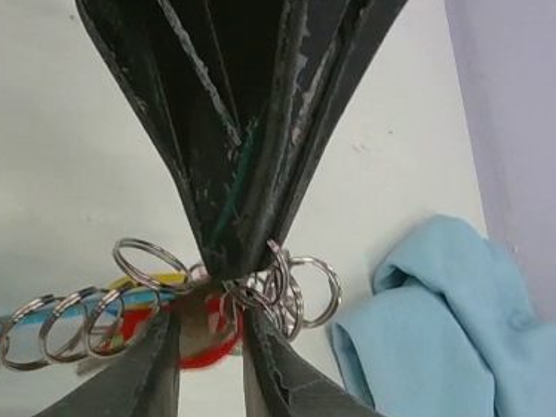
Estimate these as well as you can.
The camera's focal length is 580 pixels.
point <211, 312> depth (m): 0.15
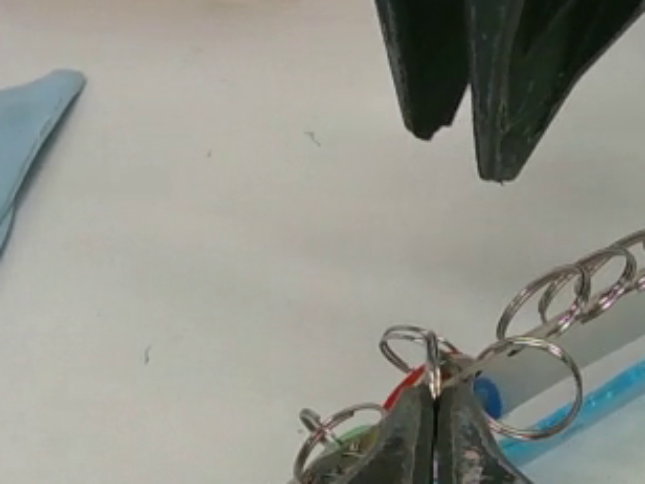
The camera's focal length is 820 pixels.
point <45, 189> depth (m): 0.47
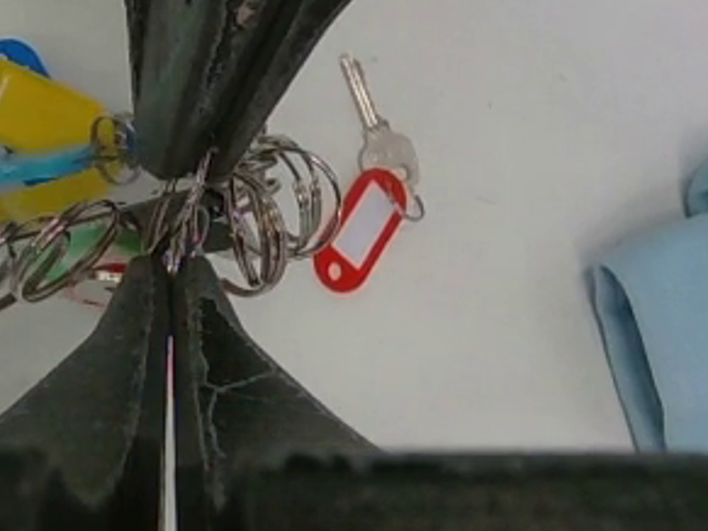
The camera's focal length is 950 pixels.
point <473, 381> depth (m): 0.36
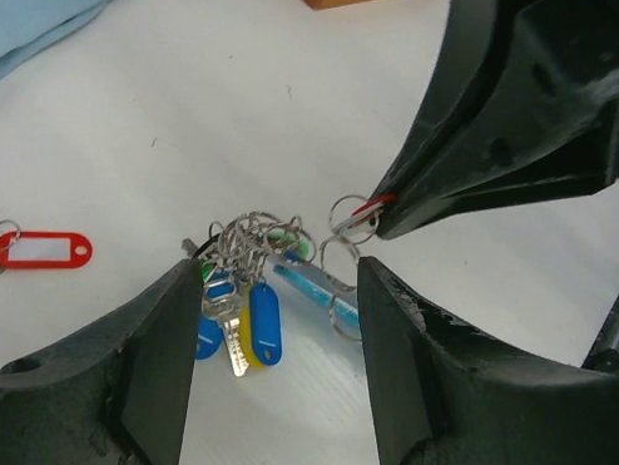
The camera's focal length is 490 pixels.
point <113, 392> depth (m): 0.07
